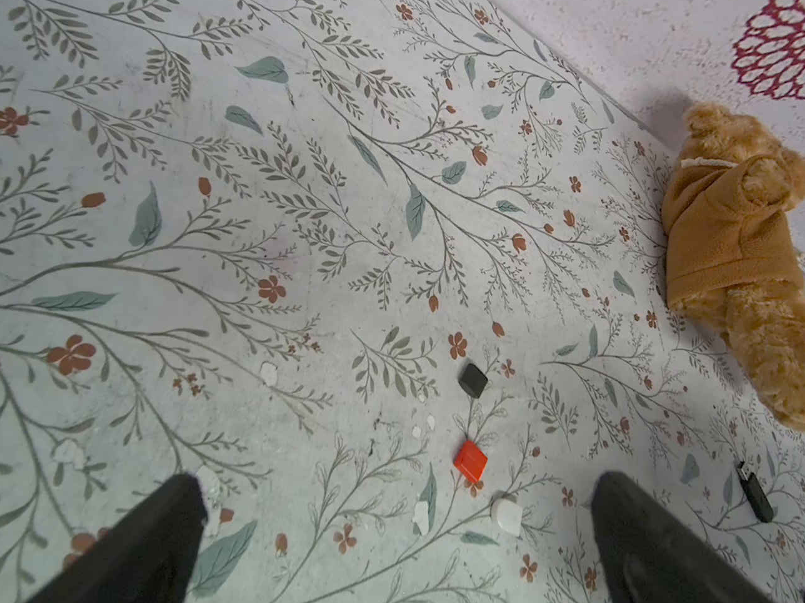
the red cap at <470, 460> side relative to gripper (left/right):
right
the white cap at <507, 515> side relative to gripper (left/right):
right
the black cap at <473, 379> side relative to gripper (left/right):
right
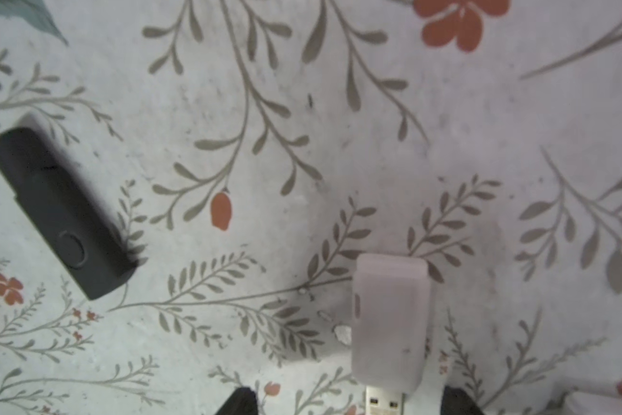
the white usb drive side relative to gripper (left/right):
right
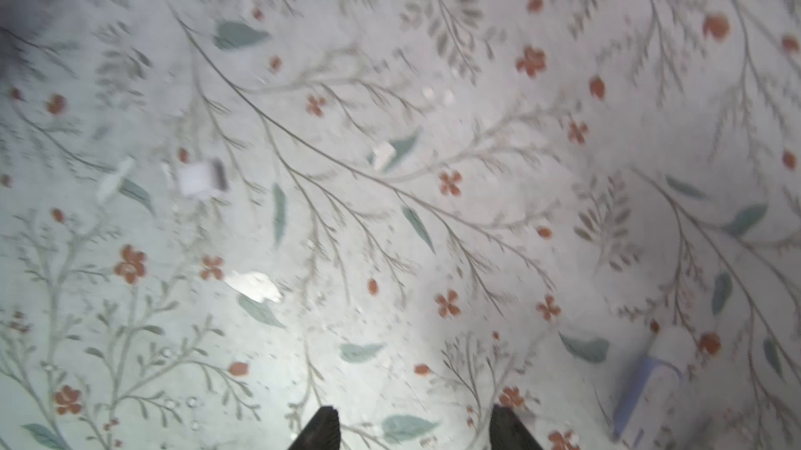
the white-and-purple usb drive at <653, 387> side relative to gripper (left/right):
right
